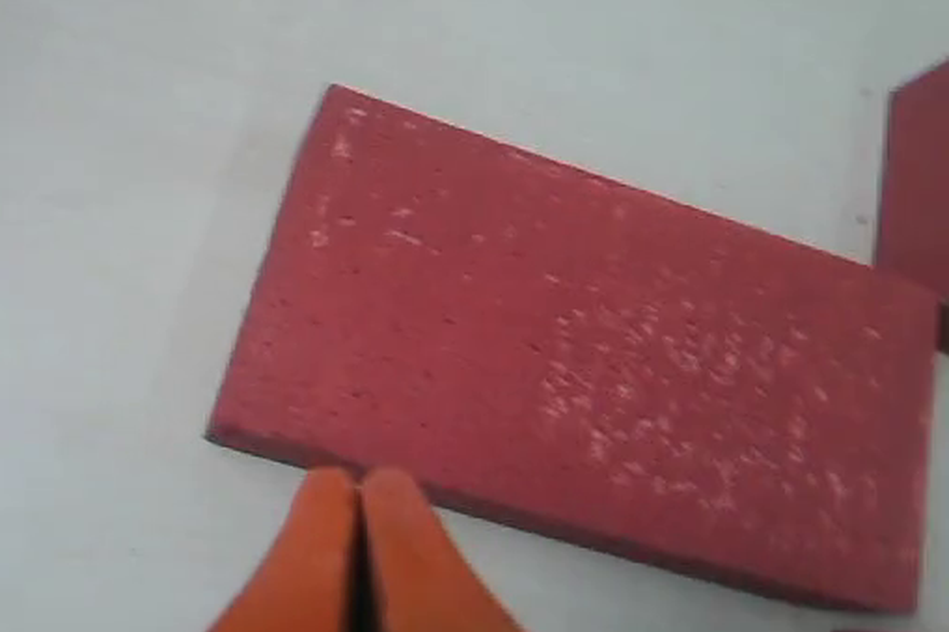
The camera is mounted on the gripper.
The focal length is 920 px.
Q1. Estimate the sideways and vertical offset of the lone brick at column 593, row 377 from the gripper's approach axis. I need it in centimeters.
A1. Right: 7.9 cm, down: 5.9 cm.

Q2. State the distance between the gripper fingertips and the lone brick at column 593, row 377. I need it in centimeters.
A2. ~19.9 cm.

